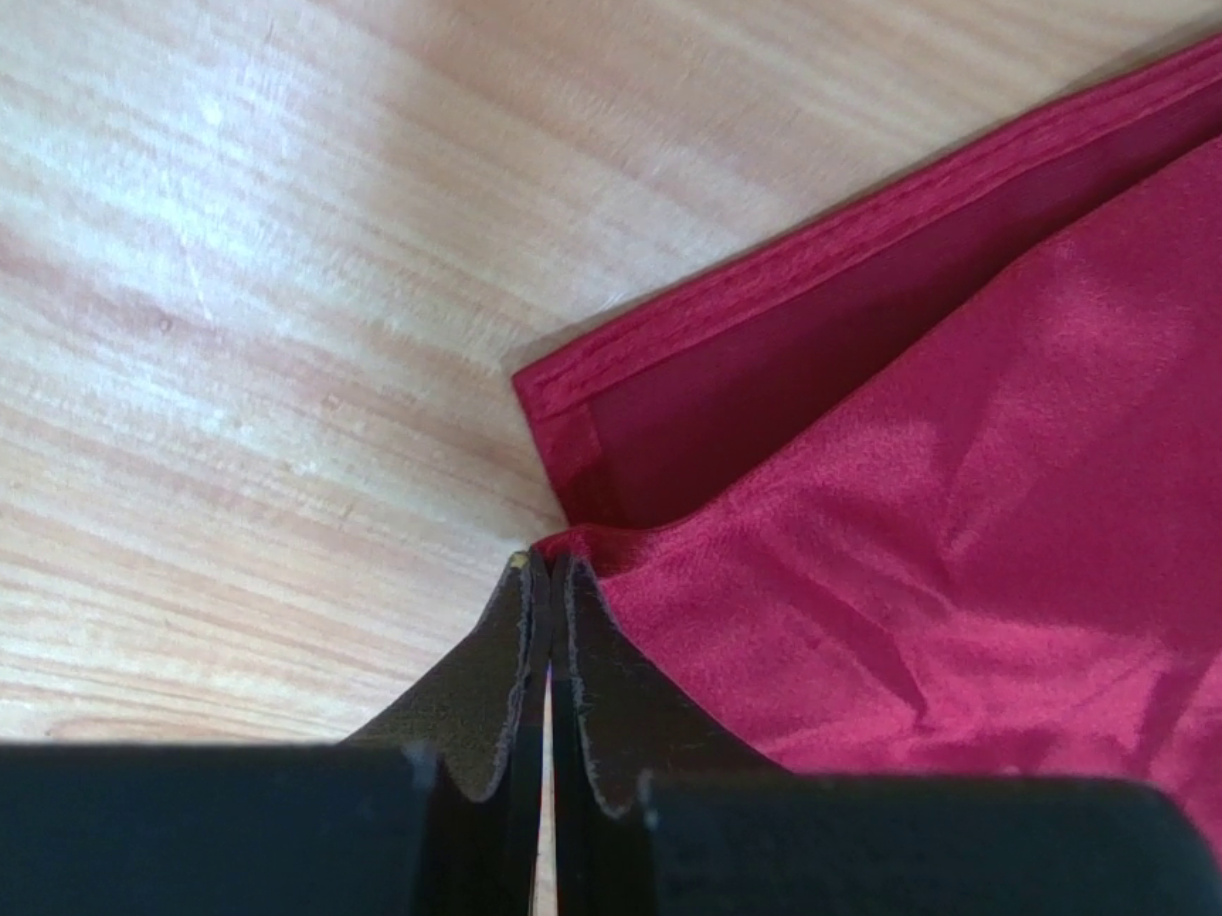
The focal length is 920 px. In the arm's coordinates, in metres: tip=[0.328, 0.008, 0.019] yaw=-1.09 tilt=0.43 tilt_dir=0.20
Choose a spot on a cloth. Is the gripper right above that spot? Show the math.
Cloth: pixel (1000, 464)
Going straight down, the gripper lands at: (543, 541)
Gap right in the image ≈ 0.081 m
Gap up in the image ≈ 0.012 m
Image right, in the arm's axes = (cos(yaw), sin(yaw)) = (cos(-1.09), sin(-1.09)) = (0.462, -0.887)
Image up, in the arm's axes = (-sin(yaw), cos(yaw)) = (0.887, 0.462)
Move = gap right × image right + gap up × image up = 0.081 × (0.462, -0.887) + 0.012 × (0.887, 0.462) = (0.048, -0.066) m
Target = tip + move = (0.328, 0.008) + (0.048, -0.066) = (0.376, -0.058) m
Length of the move = √(0.048² + (-0.066)²) = 0.082 m
Lined up (within 0.02 m)? 0.082 ≥ 0.02, so no
